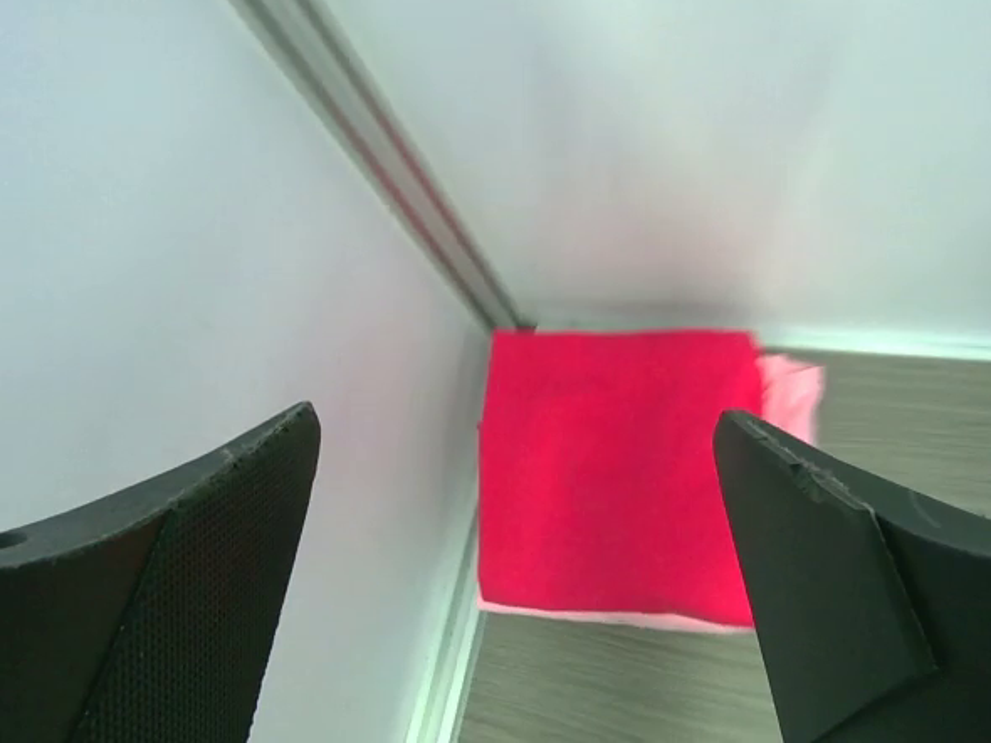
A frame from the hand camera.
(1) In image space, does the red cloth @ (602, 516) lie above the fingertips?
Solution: no
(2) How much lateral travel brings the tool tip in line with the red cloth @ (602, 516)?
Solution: right: 2.0 in
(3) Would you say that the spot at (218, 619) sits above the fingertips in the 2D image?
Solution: no
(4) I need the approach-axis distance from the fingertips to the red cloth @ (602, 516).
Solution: approximately 5.0 in
